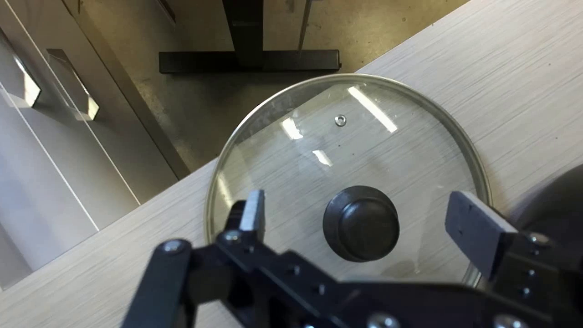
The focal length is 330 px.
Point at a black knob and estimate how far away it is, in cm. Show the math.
Pixel: (368, 228)
Endpoints: (323, 230), (398, 217)
Size in pixels = sqrt((398 - 323)**2 + (230 - 217)**2) = 76 px
Actual size ~ 5.8 cm
Distance = focal length * actual size / size in pixels = 330 * 5.8 / 76 = 25.2 cm
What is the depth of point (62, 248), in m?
0.435
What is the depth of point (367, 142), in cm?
29.8
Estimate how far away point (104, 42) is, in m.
1.181
